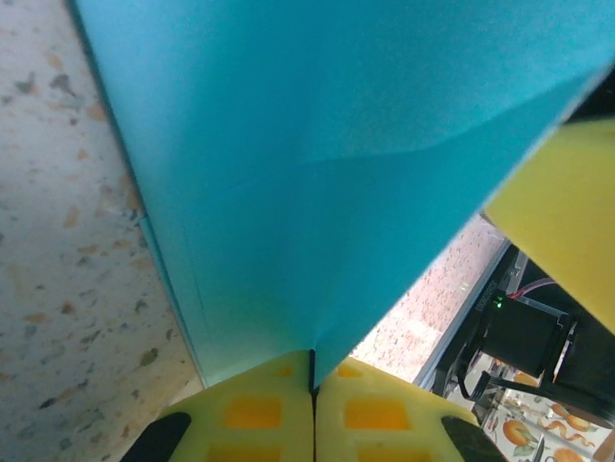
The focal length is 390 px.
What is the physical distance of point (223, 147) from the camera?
65 millimetres

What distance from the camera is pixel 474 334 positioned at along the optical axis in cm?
36.2

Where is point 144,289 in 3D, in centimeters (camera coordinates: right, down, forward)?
(-2.9, 1.0, 6.8)

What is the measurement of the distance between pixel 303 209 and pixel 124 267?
35mm

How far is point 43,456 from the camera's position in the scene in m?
0.063

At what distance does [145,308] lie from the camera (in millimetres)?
69

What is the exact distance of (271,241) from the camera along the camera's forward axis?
81mm

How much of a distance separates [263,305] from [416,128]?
50mm

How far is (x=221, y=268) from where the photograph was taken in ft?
0.252

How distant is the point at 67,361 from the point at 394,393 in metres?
0.055

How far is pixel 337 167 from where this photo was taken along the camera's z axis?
2.98 inches

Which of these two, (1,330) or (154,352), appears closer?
(1,330)

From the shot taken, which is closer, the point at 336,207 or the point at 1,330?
the point at 1,330

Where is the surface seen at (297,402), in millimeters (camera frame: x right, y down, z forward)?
(-2, 30, 67)

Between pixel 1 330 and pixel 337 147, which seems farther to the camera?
pixel 337 147

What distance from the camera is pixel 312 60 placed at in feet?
0.214

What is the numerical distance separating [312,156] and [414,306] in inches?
6.15
